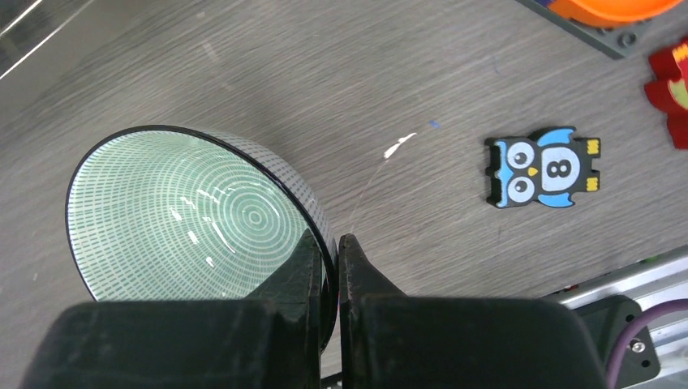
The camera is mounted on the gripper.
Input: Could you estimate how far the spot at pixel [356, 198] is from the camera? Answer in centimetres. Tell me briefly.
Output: The range from the camera to the spot at pixel [356, 198] is 25.9cm.
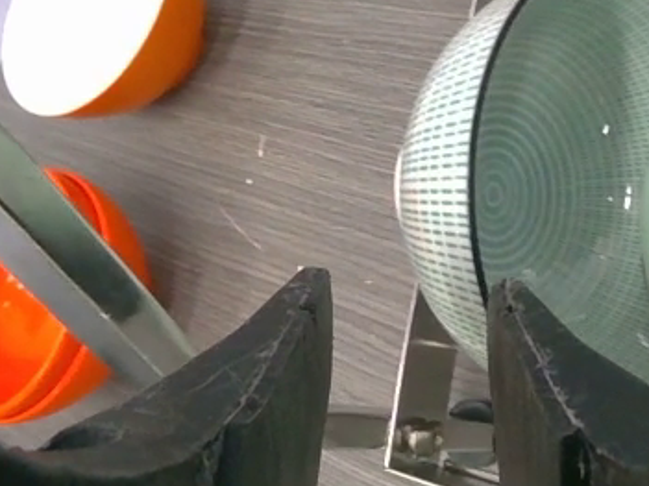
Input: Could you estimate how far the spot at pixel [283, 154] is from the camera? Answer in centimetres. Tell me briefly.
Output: The range from the camera to the spot at pixel [283, 154] is 37.2cm.
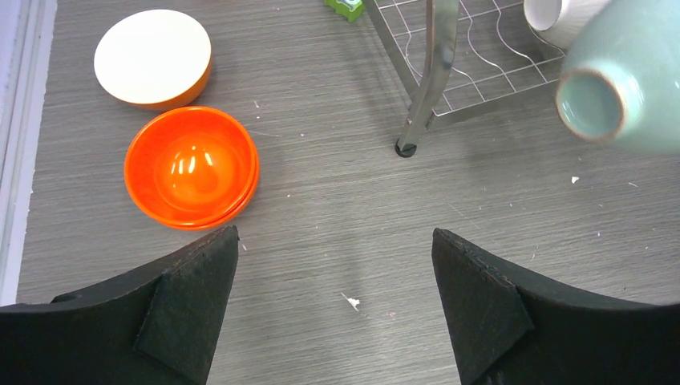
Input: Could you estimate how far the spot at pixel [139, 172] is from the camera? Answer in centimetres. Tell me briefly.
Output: The range from the camera to the spot at pixel [139, 172] is 30.1cm.
